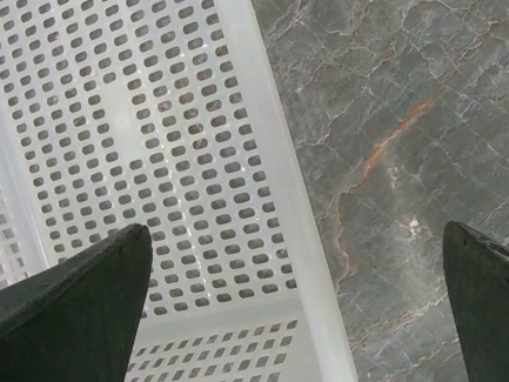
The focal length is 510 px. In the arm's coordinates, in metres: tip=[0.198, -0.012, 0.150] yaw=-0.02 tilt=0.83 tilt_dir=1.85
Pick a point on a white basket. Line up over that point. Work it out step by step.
White basket: at (38, 106)
Where the gripper would land: (374, 177)
Error right in the image ~ -0.226 m
Error up in the image ~ 0.043 m
Image right, in the arm's axes = (cos(yaw), sin(yaw)) = (cos(-0.02), sin(-0.02)) = (1.000, -0.020)
Image up, in the arm's axes = (-sin(yaw), cos(yaw)) = (0.020, 1.000)
Move = error right * image right + error up * image up = -0.226 * (1.000, -0.020) + 0.043 * (0.020, 1.000) = (-0.225, 0.048) m
New position = tip + move = (0.198, -0.012) + (-0.225, 0.048) = (-0.027, 0.036) m
Length of the move = sqrt((-0.225)**2 + 0.048**2) = 0.230 m
Lined up before moving (within 0.02 m)? 0.230 >= 0.02, so no
